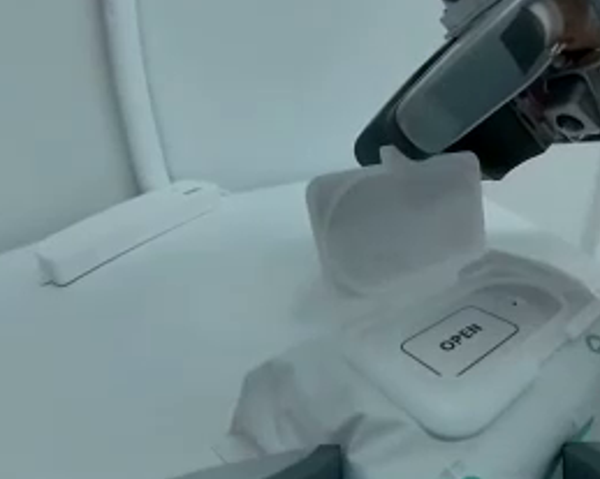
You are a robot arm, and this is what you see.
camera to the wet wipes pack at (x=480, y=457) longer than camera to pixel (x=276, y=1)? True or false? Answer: False.
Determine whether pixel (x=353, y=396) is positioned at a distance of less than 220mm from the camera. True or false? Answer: True.
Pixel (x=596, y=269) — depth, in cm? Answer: Estimated at 22cm.
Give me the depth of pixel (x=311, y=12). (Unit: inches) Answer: About 18in.
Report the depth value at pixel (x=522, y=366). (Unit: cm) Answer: 8cm from the camera.
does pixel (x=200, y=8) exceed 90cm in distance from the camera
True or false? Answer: False.
